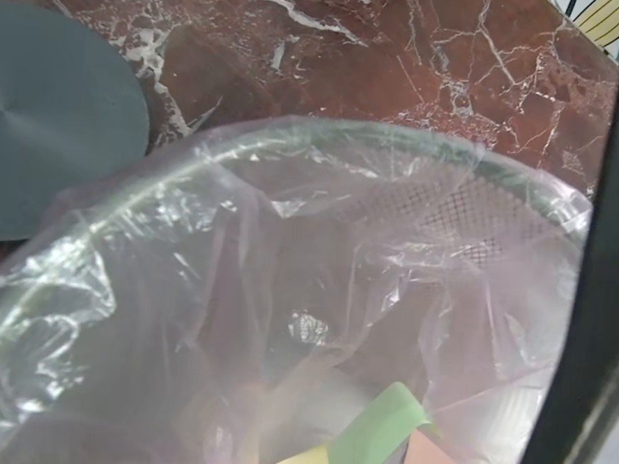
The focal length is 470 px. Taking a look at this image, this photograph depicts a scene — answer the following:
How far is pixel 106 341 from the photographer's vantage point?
0.436 feet

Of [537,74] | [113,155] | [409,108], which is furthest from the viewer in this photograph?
[537,74]

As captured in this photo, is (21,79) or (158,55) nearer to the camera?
(21,79)

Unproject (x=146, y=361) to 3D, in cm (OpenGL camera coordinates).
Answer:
(-4.6, -3.6, -14.5)

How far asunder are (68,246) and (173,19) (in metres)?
0.43

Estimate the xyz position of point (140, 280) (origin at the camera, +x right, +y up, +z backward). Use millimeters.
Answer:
(-44, -13, -136)

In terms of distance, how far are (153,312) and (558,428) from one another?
0.370 ft

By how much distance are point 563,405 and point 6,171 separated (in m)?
0.44

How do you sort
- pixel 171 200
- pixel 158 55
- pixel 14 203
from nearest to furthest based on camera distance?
pixel 171 200 → pixel 14 203 → pixel 158 55

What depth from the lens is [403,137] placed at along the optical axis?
16.0 cm

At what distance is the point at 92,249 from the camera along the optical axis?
0.424 feet

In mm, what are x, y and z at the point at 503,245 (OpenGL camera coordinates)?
(78, -5, -178)

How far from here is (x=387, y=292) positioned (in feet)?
0.69

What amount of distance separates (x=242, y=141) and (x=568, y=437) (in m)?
0.11

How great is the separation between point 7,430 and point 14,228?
0.31 m

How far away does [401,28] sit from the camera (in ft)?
1.84

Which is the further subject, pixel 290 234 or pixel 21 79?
pixel 21 79

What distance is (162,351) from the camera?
148 millimetres

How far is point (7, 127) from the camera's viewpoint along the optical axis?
0.42 m

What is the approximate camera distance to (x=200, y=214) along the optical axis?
142mm

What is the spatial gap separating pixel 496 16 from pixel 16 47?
50.9 centimetres

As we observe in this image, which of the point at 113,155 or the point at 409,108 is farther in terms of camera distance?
the point at 409,108

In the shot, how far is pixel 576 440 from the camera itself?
0.192 ft
